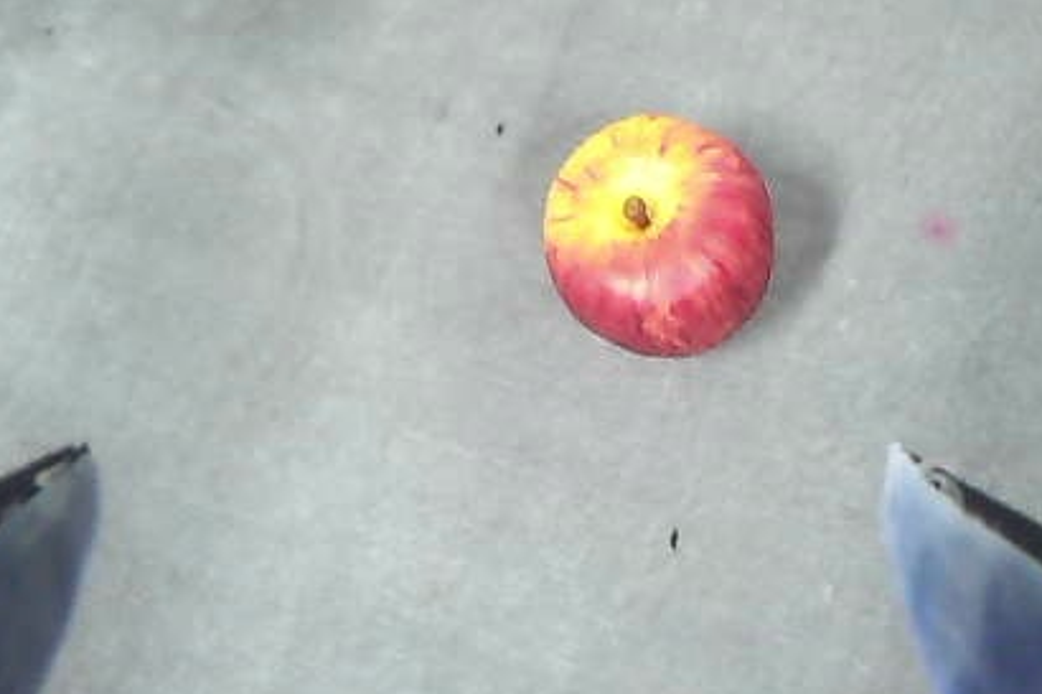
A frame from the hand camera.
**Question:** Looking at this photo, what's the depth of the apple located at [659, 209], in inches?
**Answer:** 13.3

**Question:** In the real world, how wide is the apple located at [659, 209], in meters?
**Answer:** 0.067

